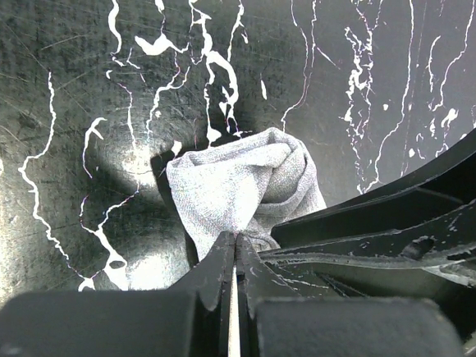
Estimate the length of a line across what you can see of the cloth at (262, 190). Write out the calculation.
True size ≈ 7.2 cm
Edge pixels: (180, 215), (316, 175)
Size in pixels = √((316 − 180)² + (215 − 175)²) = 142 px
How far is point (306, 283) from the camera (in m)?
0.13
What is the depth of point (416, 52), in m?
0.23
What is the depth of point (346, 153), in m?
0.22
